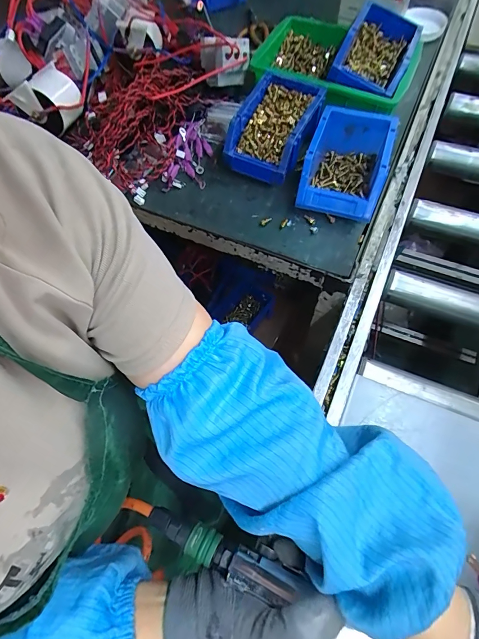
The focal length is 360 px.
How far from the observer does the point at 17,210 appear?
178 mm

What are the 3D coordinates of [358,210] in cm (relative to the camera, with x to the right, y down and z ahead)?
(16.5, -15.1, 49.7)

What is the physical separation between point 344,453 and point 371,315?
28.0 cm

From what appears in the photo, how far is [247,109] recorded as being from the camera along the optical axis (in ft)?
1.749

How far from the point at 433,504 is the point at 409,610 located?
2.47 inches

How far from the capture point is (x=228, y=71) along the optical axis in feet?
1.941

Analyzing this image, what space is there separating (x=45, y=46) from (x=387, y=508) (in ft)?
2.599

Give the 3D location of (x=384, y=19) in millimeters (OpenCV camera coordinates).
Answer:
(251, -517, 620)

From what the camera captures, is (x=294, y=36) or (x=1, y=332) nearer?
(x=1, y=332)

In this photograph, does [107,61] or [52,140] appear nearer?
[52,140]

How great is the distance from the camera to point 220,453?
0.249 meters

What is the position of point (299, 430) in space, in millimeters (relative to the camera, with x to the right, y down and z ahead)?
(42, 77, 251)

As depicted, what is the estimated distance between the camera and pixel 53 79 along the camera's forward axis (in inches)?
22.80

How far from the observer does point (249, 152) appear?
0.532 metres

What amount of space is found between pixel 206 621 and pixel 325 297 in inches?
15.52

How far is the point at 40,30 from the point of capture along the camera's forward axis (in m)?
0.576

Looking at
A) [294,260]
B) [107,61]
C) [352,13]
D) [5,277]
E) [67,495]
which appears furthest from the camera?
[107,61]

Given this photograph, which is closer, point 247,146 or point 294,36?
point 247,146

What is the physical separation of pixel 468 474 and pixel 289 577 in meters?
0.243

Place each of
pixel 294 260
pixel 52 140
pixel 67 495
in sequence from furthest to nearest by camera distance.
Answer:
pixel 294 260, pixel 67 495, pixel 52 140

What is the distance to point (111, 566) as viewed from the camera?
282 millimetres

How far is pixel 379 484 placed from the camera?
241 millimetres

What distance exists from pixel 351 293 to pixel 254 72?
399mm
